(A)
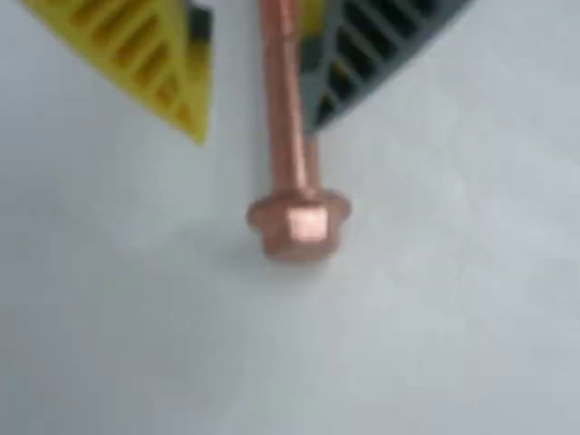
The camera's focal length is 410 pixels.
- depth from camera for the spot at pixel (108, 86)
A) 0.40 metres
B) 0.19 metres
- B) 0.19 metres
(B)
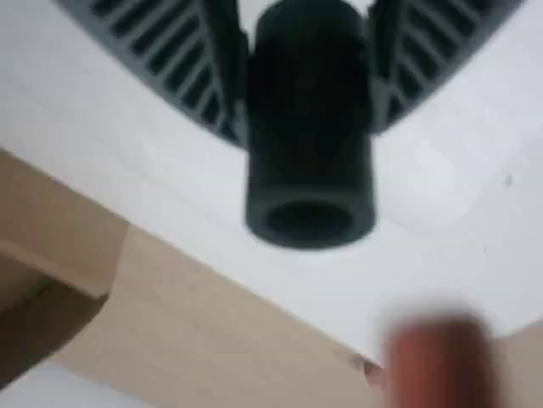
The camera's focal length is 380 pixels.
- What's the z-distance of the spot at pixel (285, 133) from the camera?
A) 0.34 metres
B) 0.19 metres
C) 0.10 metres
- C) 0.10 metres
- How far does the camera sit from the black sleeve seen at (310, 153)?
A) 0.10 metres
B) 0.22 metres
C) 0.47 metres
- A) 0.10 metres
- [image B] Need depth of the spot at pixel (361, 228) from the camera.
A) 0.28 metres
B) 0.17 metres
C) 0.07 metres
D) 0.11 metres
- D) 0.11 metres
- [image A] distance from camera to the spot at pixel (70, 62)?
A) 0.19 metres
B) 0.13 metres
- A) 0.19 metres
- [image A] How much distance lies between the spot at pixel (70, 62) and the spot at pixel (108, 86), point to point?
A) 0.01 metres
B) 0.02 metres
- B) 0.02 metres
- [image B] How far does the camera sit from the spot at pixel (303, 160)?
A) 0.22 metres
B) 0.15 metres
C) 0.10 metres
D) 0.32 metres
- C) 0.10 metres
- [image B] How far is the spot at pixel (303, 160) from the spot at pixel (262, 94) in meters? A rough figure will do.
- 0.03 metres
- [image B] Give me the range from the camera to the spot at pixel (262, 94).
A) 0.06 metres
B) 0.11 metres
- B) 0.11 metres
